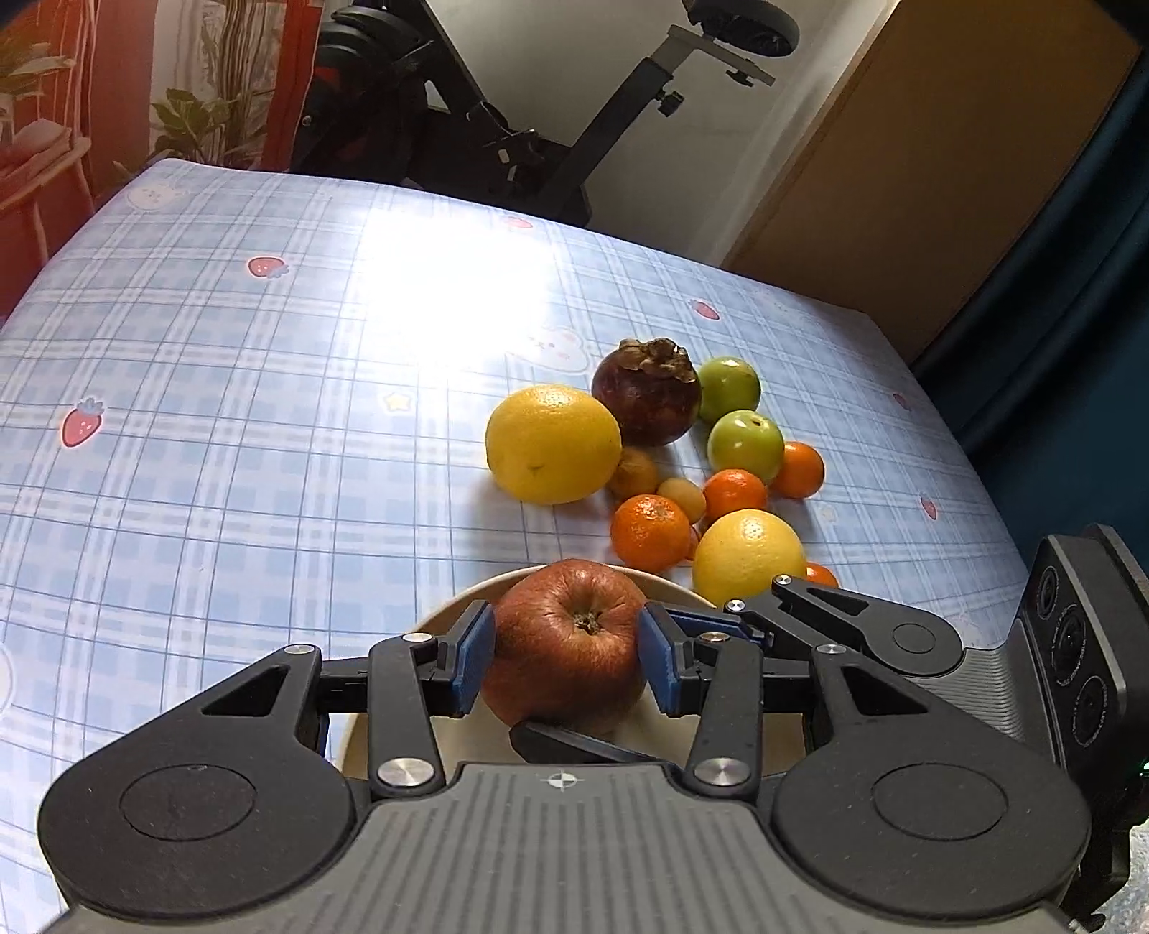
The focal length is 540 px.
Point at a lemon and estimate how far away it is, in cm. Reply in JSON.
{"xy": [554, 442], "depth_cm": 21.2}
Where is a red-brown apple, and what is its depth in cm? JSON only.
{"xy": [574, 646], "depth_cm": 13.7}
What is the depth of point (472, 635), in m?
0.115
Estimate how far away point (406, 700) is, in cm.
7.8
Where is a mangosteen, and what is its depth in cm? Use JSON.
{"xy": [648, 395], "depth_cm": 25.8}
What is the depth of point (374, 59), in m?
0.721
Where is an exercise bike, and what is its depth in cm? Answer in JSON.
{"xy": [608, 125], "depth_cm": 78.1}
